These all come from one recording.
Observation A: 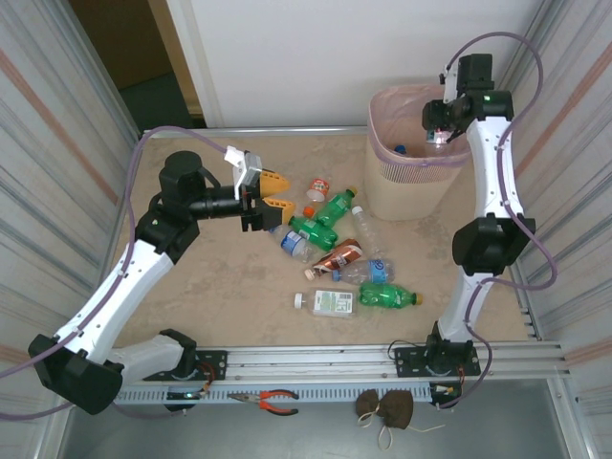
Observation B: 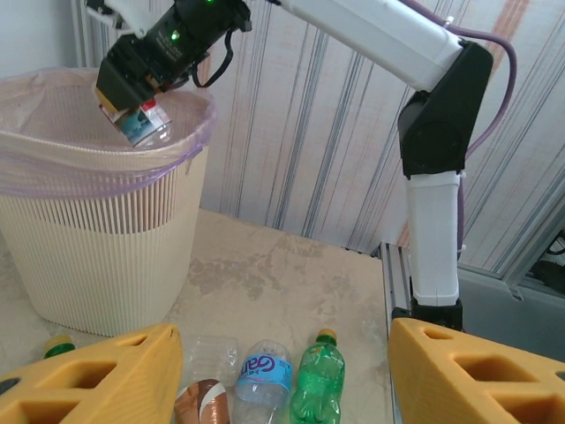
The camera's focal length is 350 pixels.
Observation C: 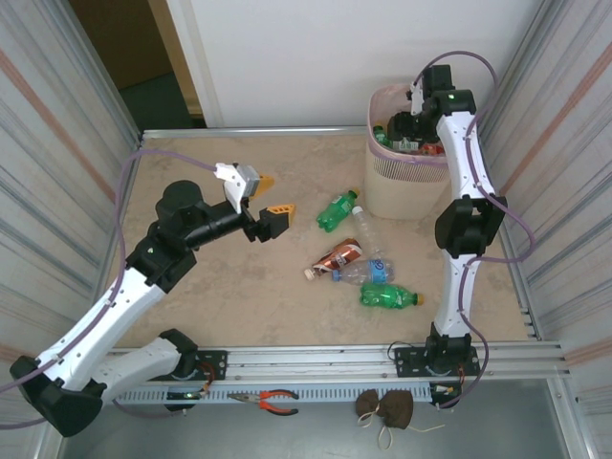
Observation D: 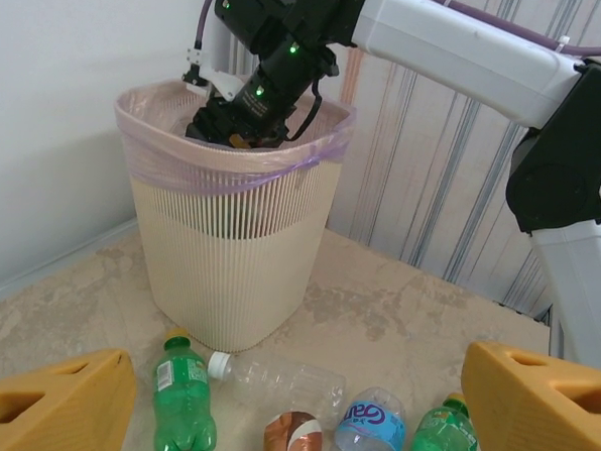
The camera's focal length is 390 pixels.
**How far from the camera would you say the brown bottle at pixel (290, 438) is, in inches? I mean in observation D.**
The picture puts the brown bottle at pixel (290, 438) at a depth of 15.2 in.

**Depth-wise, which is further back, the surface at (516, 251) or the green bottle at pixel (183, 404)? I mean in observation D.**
Of the surface at (516, 251) and the green bottle at pixel (183, 404), the one with the larger depth is the surface at (516, 251).

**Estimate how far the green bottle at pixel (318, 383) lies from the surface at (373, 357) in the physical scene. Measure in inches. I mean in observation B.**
The 3D distance between the surface at (373, 357) and the green bottle at pixel (318, 383) comes to 5.9 in.

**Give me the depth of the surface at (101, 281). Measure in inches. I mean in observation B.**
The surface at (101, 281) sits 16.6 in from the camera.

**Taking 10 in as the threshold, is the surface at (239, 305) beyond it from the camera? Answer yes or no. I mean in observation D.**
yes

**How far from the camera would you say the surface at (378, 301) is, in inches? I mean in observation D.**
From where the picture was taken, the surface at (378, 301) is about 26.1 in away.

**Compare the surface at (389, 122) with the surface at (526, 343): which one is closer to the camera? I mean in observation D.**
Weighing the surface at (389, 122) against the surface at (526, 343) for camera distance, the nearer is the surface at (526, 343).

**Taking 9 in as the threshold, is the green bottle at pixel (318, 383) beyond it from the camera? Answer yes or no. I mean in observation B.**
yes

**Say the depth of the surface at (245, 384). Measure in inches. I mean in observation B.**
The surface at (245, 384) appears at a camera distance of 16.8 in.

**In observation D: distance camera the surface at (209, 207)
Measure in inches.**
The camera depth at the surface at (209, 207) is 15.6 in.

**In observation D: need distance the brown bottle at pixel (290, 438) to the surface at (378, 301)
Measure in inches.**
The Euclidean distance from the brown bottle at pixel (290, 438) to the surface at (378, 301) measures 12.6 in.

